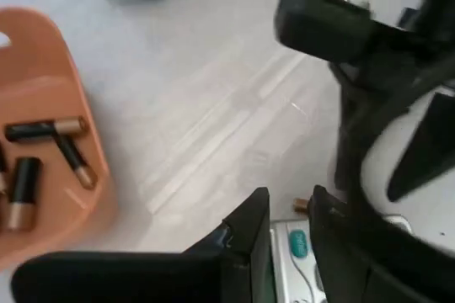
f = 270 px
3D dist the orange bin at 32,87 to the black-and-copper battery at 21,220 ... 4.2 inches.
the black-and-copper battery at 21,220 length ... 1.9 inches.
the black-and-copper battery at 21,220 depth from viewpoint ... 6.9 inches.
